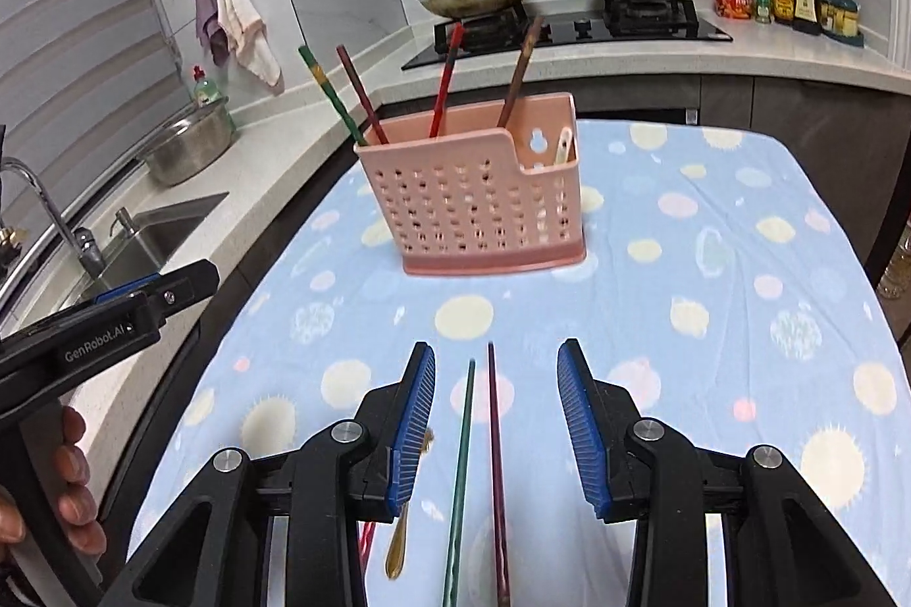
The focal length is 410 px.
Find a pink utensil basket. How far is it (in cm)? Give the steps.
Pixel: (468, 201)
Opposite edges: (379, 202), (579, 176)
Size in the image = sqrt((579 - 379)**2 + (202 - 176)**2) = 202 px
Physical size ~ 17.7 cm
Distance from the camera = focal length * physical size / size in the image = 410 * 17.7 / 202 = 35.9 cm
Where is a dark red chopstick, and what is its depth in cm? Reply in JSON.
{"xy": [494, 403], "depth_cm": 28.4}
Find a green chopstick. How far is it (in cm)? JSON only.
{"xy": [337, 103], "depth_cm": 30.9}
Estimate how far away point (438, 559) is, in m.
0.201
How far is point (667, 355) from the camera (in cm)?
28.4
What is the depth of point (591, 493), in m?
0.070
